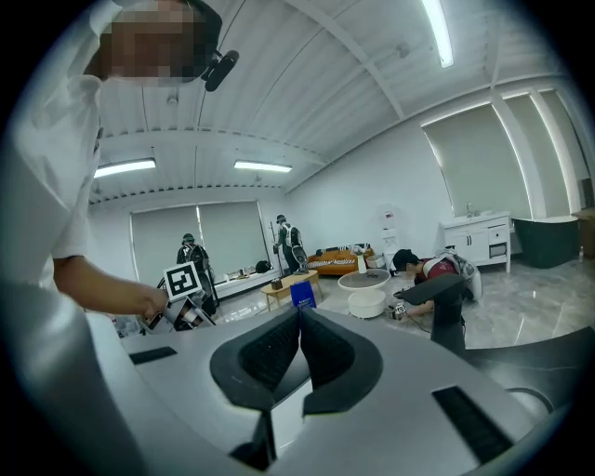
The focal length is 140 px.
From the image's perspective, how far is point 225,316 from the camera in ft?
7.289

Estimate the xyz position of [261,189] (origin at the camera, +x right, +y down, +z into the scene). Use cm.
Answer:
(-122.6, -158.9, 422.7)

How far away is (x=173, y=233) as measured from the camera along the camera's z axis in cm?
274.0

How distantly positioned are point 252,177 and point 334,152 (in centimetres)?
212.3

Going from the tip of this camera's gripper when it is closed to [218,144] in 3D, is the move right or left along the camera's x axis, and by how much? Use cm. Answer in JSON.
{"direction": "left", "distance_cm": 131.7}

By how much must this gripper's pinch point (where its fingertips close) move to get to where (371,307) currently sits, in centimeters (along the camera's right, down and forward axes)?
(74.9, 65.9, 118.5)

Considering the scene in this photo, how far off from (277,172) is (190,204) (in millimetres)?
2396

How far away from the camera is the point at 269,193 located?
4394 millimetres

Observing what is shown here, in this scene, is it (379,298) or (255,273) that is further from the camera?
(255,273)

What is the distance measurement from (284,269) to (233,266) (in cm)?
149.0

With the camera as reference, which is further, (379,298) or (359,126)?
(359,126)

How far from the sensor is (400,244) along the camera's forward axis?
2.335 m

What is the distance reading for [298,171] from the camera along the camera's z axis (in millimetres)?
3675

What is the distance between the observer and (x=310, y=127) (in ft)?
6.777

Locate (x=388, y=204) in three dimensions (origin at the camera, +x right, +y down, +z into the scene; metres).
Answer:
(1.643, -0.659, 2.339)

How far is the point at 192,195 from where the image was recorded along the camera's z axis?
9.789ft

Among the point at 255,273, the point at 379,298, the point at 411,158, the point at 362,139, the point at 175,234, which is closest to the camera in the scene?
the point at 379,298

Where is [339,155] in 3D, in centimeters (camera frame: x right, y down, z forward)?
(88.0, -186.4, 280.1)

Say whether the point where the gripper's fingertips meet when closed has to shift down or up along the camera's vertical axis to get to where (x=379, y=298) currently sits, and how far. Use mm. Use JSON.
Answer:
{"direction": "down", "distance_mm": 602}

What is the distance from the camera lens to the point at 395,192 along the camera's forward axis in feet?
7.408

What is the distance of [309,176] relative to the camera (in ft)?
11.972

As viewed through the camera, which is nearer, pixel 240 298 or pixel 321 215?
pixel 240 298

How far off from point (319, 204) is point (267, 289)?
2.649m

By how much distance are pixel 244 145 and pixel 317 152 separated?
162.1 cm

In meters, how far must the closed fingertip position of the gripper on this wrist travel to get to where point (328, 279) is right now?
3.205

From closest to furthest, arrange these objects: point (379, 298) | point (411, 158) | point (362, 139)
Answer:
point (379, 298)
point (411, 158)
point (362, 139)

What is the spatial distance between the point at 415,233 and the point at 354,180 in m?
1.643
